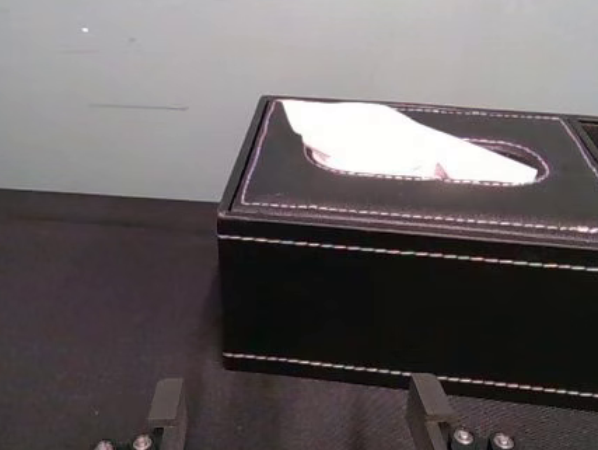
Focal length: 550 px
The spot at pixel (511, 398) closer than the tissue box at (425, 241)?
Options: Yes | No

No

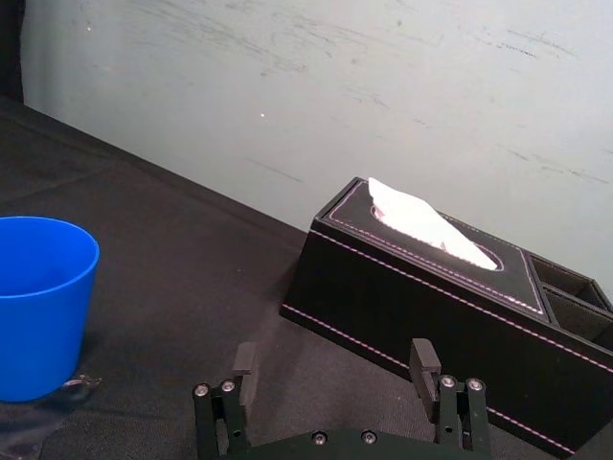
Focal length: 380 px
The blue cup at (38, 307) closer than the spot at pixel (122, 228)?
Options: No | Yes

Yes

